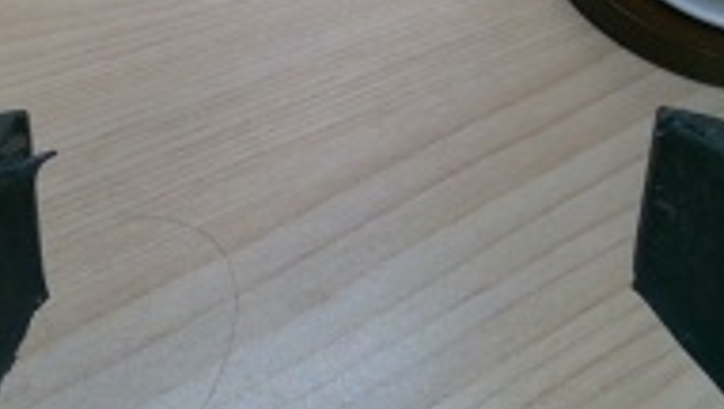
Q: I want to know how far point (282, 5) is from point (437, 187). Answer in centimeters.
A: 7.2 cm
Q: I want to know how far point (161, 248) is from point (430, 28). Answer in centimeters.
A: 10.0 cm
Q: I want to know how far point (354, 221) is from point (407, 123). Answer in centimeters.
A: 3.3 cm
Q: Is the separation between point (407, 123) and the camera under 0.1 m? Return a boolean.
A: False
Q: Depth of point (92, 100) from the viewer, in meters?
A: 0.208 m
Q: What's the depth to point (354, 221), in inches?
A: 7.9 in
